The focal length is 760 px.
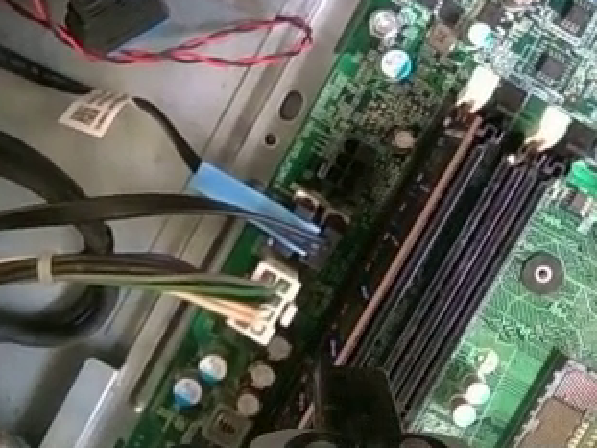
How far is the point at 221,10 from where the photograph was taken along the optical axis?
8.42 inches

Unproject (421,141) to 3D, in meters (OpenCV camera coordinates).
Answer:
(0.034, -0.023, 0.209)

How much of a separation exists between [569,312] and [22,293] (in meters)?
0.160

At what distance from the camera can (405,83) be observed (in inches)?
8.13

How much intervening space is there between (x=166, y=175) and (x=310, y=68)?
0.053m

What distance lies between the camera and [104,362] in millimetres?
226

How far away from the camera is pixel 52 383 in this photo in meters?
0.235

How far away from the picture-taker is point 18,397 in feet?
0.774

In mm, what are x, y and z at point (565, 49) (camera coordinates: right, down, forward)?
(74, -48, 205)

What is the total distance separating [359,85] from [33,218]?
9.2cm

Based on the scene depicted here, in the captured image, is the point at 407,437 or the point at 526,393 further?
the point at 526,393

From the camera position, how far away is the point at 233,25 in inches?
8.47

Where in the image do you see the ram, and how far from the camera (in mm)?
(421,237), 208 mm

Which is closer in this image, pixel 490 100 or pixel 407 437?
pixel 407 437

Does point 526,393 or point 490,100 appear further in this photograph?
point 526,393

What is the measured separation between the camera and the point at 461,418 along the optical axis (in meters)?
0.215

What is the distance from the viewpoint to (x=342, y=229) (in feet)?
0.667

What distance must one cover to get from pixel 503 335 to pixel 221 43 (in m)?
0.116
